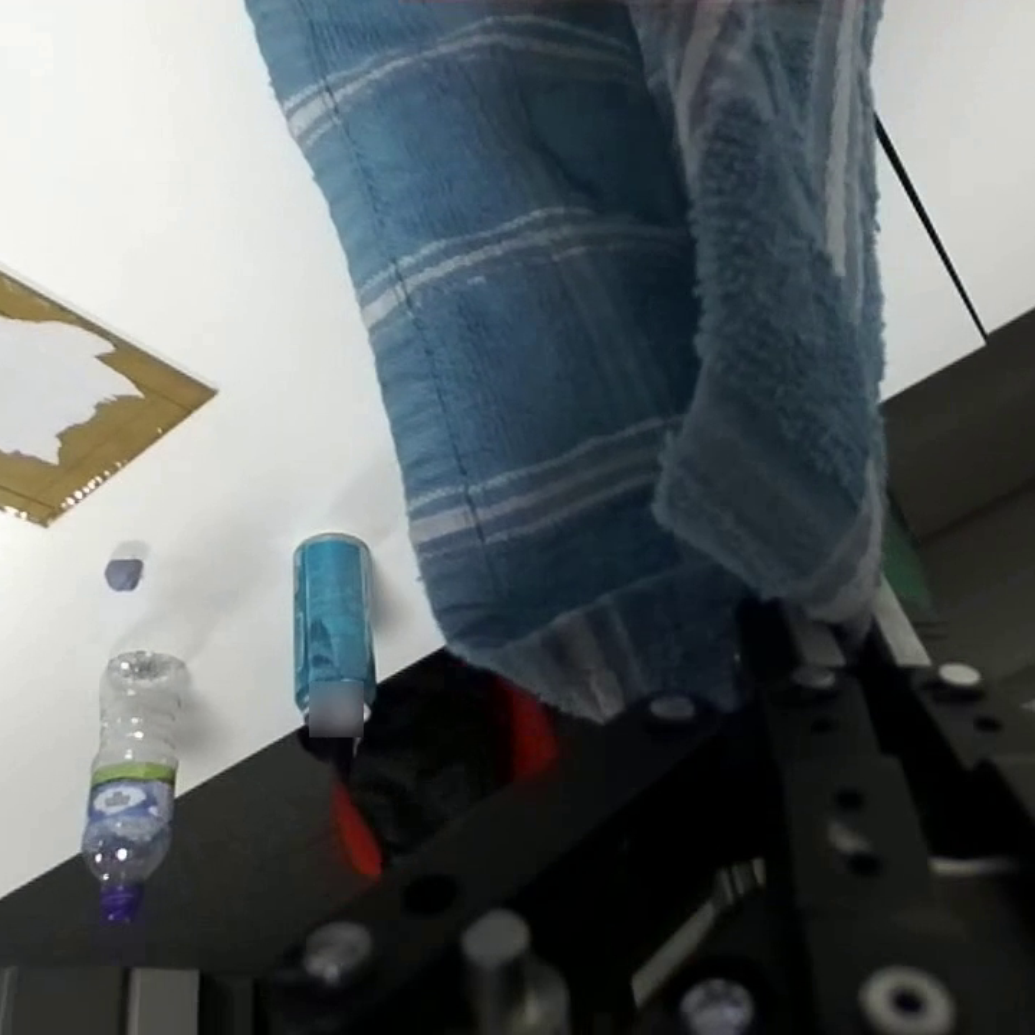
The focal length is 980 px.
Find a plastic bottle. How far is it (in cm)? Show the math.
Location: (143, 677)
Edges: (116, 922), (149, 652)
Apparent size = sqrt((149 - 116)**2 + (922 - 652)**2) = 272 px
Real size ~ 24.9 cm
Depth = focal length * real size / apparent size = 980 * 24.9 / 272 = 89.7 cm
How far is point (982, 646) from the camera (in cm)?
175.2
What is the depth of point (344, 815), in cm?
155.8
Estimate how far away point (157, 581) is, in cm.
87.9
